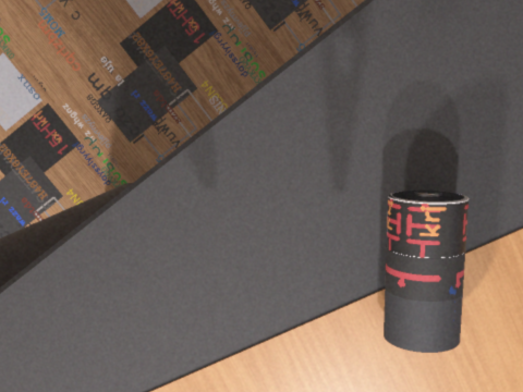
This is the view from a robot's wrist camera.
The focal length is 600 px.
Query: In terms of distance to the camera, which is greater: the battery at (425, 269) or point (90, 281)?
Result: Point (90, 281)
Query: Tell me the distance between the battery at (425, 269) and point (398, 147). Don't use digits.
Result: Forty-six millimetres
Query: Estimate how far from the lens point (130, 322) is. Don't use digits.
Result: Two hundred twenty-four millimetres
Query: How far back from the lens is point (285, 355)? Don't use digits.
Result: Two hundred twenty-one millimetres
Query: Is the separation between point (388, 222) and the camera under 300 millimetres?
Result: Yes
